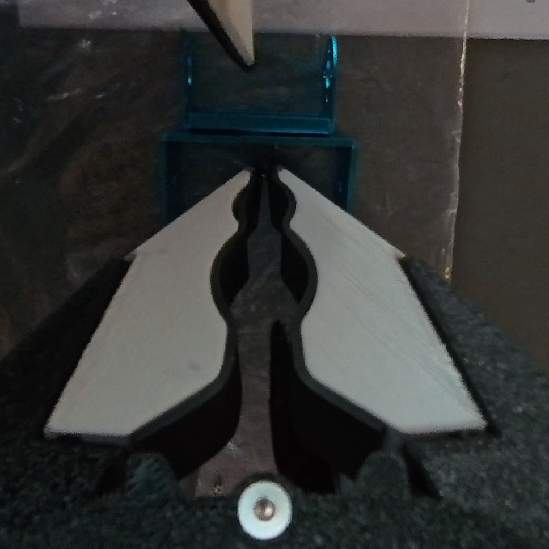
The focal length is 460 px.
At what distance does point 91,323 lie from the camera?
0.082m

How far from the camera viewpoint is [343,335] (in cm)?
8.0

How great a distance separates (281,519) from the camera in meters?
0.056

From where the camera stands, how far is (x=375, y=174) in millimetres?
152

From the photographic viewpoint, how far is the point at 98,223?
15.9 cm

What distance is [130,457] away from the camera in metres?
0.065

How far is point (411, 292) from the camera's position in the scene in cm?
8.8

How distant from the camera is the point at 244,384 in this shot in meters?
0.186
